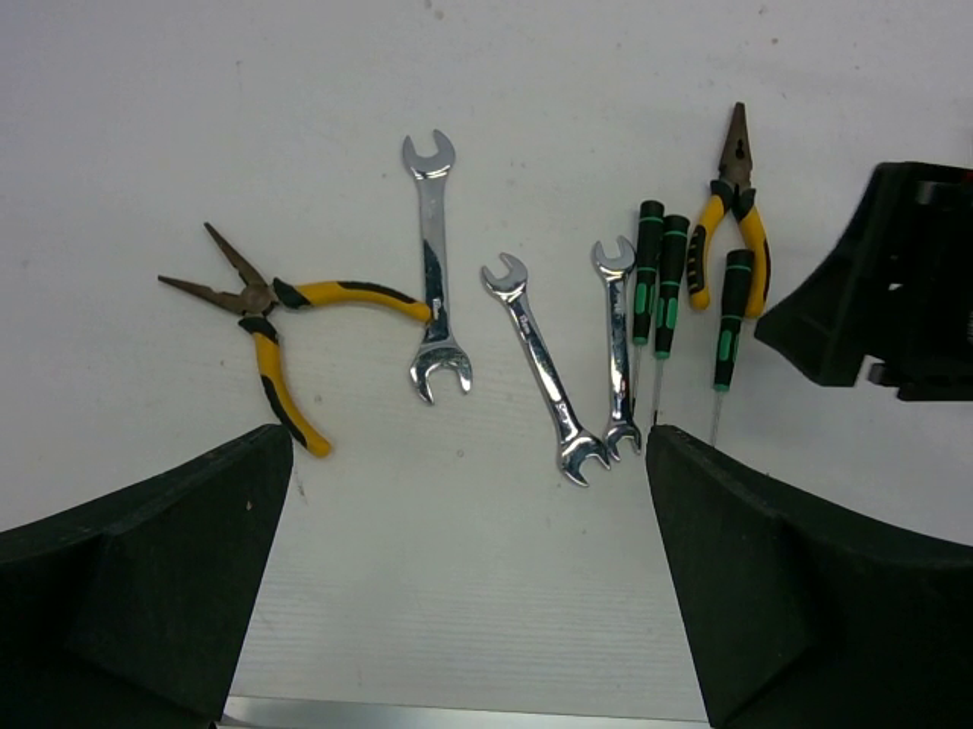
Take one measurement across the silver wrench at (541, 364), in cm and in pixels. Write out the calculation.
Physical size ≈ 12.9 cm
Endpoints: (502, 276), (584, 461)
Size in pixels = √((584 − 502)² + (461 − 276)²) = 202 px
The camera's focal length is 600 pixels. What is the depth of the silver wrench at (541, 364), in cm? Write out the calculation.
Depth = focal length × physical size / size in pixels = 600 × 12.9 / 202 = 38.3 cm
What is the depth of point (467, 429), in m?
0.37
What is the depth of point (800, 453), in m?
0.40
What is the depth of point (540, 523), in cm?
36.3
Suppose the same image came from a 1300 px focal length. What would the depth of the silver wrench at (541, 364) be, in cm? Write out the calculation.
Depth = focal length × physical size / size in pixels = 1300 × 12.9 / 202 = 83.0 cm
